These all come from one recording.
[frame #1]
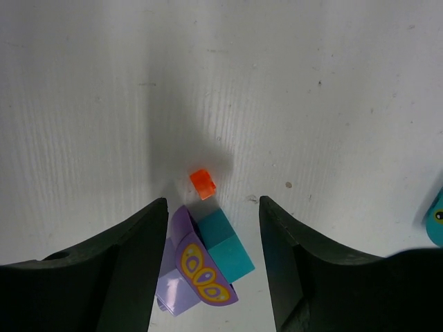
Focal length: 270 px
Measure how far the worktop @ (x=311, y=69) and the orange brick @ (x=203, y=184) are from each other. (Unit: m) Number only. 0.097
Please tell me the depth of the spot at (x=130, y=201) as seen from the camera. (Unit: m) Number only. 0.165
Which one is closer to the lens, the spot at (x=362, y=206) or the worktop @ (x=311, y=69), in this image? worktop @ (x=311, y=69)
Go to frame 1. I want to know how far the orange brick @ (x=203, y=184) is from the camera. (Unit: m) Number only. 0.167
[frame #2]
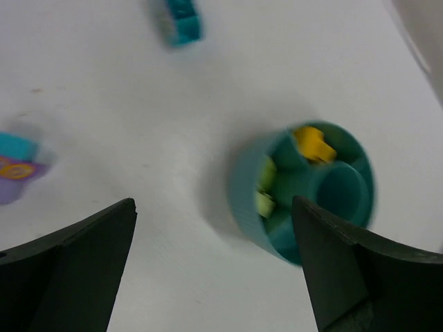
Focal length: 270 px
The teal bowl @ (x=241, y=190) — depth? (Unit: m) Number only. 0.277
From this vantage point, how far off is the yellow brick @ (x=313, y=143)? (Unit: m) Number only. 0.277
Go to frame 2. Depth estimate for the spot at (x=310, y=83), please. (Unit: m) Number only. 0.385
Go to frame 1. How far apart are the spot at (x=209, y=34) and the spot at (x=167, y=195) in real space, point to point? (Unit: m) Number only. 0.095
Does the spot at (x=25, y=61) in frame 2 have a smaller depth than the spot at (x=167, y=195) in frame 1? no
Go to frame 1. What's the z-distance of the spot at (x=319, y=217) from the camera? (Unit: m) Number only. 0.210
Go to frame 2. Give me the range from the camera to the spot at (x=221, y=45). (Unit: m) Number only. 0.339
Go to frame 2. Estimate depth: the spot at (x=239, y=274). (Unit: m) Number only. 0.341
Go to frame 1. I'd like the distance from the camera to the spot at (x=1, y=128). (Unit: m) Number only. 0.134
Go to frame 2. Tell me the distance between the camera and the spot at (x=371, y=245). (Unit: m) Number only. 0.079
